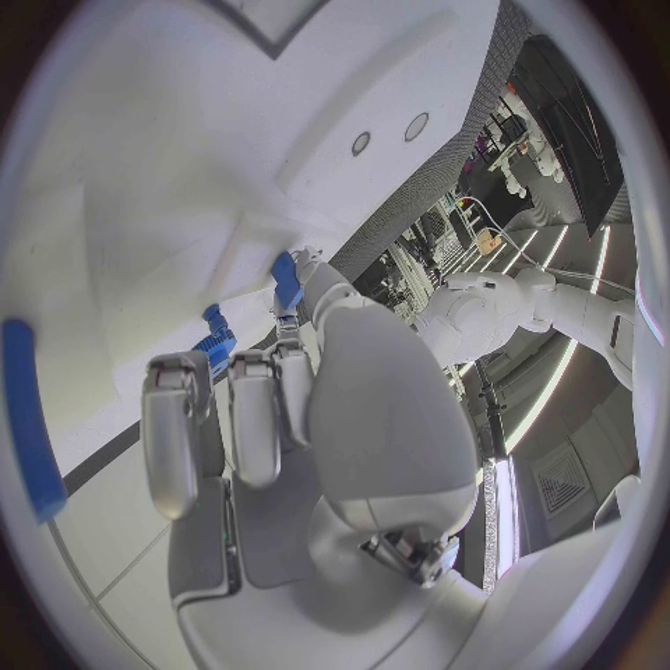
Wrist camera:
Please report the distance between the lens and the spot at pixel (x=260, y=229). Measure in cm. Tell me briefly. The spot at pixel (x=260, y=229) sits about 10.0 centimetres away.
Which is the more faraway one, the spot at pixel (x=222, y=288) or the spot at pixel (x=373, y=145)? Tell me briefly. That's the spot at pixel (x=222, y=288).
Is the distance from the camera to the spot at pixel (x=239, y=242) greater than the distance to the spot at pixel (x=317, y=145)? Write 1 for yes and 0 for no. 1
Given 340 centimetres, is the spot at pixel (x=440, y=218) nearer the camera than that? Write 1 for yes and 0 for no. 1
